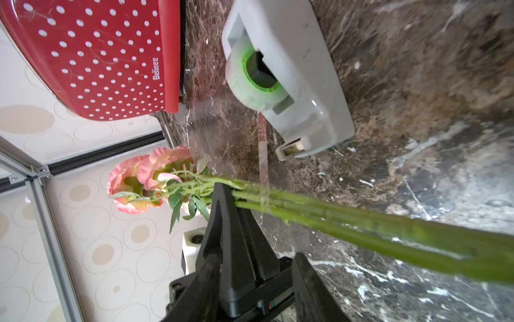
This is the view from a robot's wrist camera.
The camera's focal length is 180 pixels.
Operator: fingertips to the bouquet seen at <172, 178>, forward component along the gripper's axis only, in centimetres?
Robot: 11.5 centimetres.
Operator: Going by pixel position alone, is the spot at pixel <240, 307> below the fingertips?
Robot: Yes.
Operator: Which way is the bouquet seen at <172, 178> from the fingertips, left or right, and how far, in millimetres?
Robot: 99 millimetres left.
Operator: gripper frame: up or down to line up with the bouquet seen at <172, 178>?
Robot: Down.
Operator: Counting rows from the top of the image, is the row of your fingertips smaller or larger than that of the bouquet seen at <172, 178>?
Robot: Larger.
